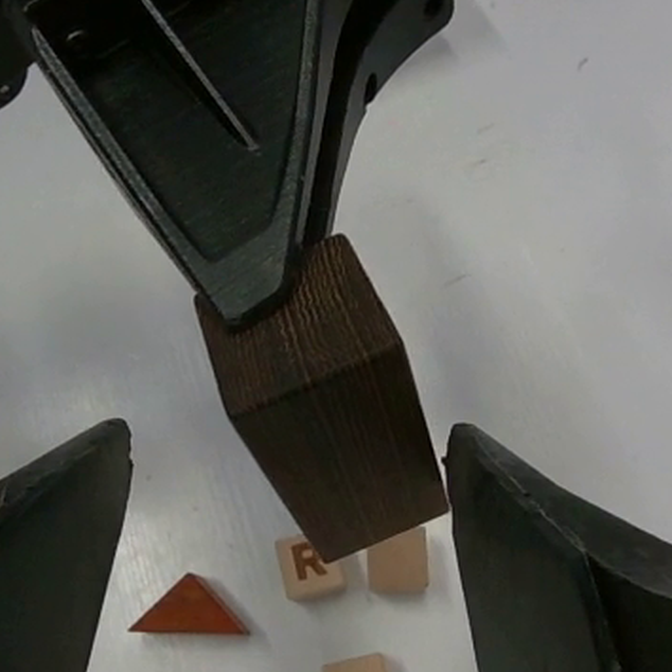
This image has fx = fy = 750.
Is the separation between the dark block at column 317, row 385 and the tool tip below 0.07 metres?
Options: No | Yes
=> Yes
